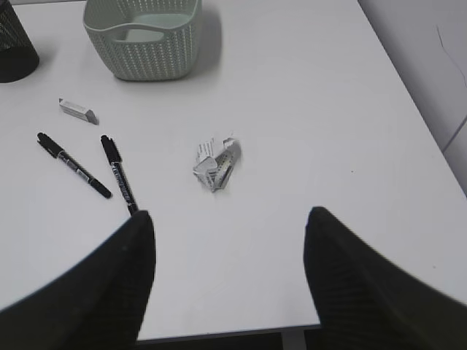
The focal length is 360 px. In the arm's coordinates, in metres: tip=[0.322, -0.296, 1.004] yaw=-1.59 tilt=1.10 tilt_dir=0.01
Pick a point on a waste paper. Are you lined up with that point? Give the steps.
Waste paper: at (216, 164)
Going straight down, the gripper lands: below the image
Error right in the image ≈ -0.023 m
Error up in the image ≈ 0.190 m
Image right, in the arm's axes = (cos(yaw), sin(yaw)) = (cos(-1.59), sin(-1.59)) = (-0.019, -1.000)
Image up, in the arm's axes = (-sin(yaw), cos(yaw)) = (1.000, -0.019)
Move = error right * image right + error up * image up = -0.023 * (-0.019, -1.000) + 0.190 * (1.000, -0.019) = (0.190, 0.019) m
Target = tip + move = (0.322, -0.296) + (0.190, 0.019) = (0.512, -0.277) m
Distance to move = sqrt(0.190^2 + 0.019^2) = 0.191 m
Lined up (within 0.02 m)? 0.191 >= 0.02, so no
